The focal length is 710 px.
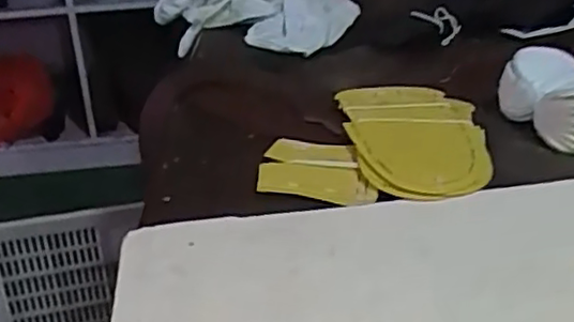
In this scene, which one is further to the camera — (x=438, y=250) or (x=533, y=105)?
(x=533, y=105)

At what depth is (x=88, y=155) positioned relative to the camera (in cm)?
218.4

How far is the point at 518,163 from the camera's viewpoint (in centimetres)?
52.2

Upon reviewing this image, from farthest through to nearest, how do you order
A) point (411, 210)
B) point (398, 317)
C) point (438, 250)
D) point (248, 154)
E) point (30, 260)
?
point (30, 260), point (248, 154), point (411, 210), point (438, 250), point (398, 317)

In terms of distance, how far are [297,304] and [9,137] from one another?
2.019 metres

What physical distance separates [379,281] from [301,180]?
0.416 ft

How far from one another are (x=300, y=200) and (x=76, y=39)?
1.740 m

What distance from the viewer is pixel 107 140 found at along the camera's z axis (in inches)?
85.19

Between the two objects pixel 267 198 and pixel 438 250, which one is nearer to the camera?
pixel 438 250

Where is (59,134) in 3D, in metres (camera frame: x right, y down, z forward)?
(-0.711, -0.084, 2.190)

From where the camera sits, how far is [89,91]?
2.186 m

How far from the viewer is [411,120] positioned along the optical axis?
0.567 meters

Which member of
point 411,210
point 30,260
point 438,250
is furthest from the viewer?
point 30,260

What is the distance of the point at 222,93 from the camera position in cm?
66.7

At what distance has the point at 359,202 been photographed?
18.99 inches

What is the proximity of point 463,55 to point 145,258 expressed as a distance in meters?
0.460

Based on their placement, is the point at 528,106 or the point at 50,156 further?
the point at 50,156

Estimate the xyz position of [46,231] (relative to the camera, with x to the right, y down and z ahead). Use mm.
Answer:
(-464, 137, 1353)

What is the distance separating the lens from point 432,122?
0.567 metres

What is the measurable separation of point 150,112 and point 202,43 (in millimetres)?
232

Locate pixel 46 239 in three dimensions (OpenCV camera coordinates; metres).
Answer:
(-0.464, 0.151, 1.354)

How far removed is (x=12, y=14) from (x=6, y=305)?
0.978m

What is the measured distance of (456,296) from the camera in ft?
1.246
